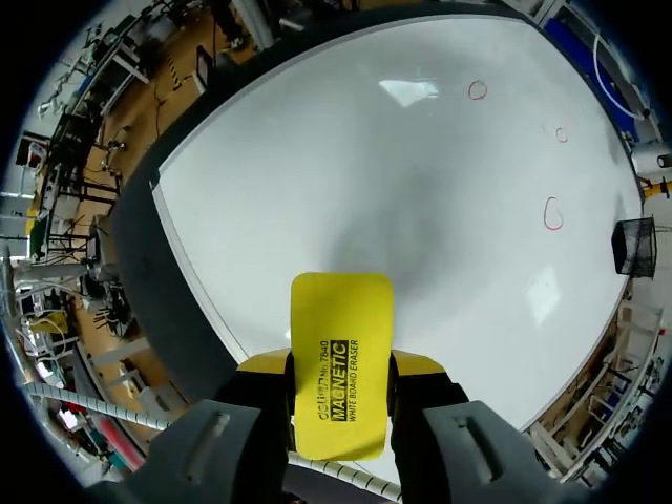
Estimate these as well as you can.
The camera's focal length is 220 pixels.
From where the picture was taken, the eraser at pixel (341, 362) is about 8.7 cm away.
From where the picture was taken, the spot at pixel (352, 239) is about 17.6 cm away.
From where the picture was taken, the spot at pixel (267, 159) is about 18.1 cm away.
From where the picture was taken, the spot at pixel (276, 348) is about 18.4 cm away.
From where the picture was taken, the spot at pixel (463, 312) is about 16.8 cm away.
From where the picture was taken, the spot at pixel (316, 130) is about 17.7 cm away.
